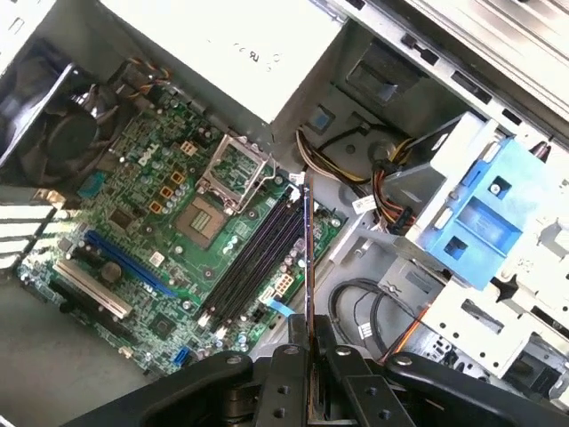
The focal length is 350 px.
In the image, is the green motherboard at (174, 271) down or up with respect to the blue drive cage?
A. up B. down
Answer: B. down
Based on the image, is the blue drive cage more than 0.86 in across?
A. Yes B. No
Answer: A. Yes
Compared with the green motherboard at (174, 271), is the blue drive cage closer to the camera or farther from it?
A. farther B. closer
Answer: B. closer
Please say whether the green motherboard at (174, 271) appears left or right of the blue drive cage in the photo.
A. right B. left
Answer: B. left
